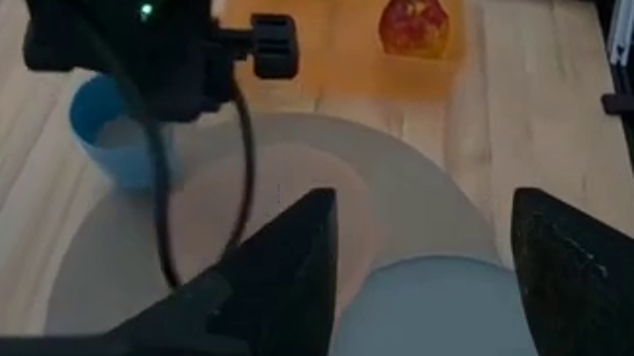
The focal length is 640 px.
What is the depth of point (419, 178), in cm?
61.4
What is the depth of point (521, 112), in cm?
69.1
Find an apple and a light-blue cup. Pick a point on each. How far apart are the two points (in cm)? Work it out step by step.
Apple: at (413, 30), depth ≈ 64.0 cm
Light-blue cup: at (94, 108), depth ≈ 51.5 cm
Gap in the image plane ≈ 27.9 cm
Depth gap = 64.0 − 51.5 = 12.5 cm
Distance = √(gap in the image plane² + depth gap²) = √(27.9² + 12.5²) = 30.6 cm
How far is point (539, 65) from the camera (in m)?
0.74
